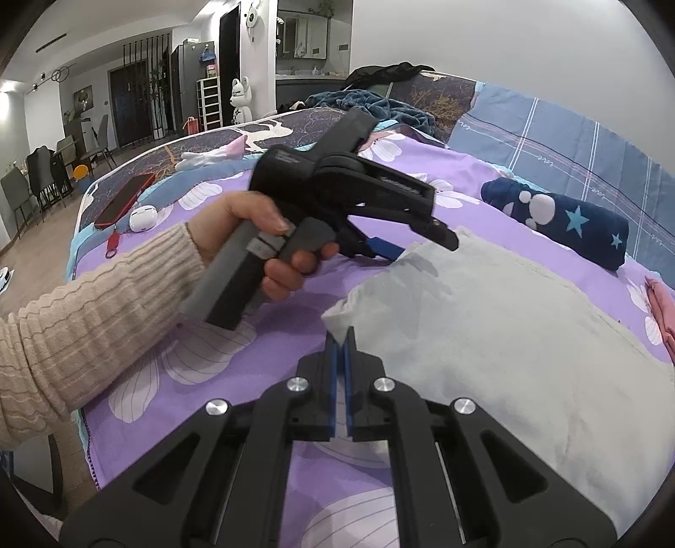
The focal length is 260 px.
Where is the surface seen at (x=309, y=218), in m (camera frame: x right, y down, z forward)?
(-0.020, -0.034, 0.179)

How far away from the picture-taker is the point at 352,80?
1.27 meters

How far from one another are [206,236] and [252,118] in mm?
3194

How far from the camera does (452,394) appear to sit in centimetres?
14.5

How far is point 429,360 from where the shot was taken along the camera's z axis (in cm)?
16.5

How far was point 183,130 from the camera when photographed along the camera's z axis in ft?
10.20

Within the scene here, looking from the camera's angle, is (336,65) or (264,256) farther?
(336,65)

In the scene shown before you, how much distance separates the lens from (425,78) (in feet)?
3.30

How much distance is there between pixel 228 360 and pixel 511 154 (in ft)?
3.44

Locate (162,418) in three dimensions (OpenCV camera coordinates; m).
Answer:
(-0.126, 0.109, 0.130)

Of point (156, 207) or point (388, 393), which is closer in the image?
point (388, 393)

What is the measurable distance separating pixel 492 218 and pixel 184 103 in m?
4.57

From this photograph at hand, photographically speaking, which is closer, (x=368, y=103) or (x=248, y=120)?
(x=368, y=103)

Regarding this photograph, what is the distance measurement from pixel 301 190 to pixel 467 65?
144.5cm

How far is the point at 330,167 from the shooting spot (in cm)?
15.1

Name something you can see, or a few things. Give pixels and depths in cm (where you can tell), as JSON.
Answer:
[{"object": "pale grey garment", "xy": [506, 329], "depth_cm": 18.7}, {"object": "white case", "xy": [143, 219], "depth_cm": 32.1}, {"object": "blue plaid quilt", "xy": [569, 139]}, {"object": "red phone", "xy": [126, 196], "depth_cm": 37.2}, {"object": "purple flowered bedspread", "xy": [202, 379], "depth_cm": 16.0}]

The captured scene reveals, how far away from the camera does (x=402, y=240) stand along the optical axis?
30.6cm

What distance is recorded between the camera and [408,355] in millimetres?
167
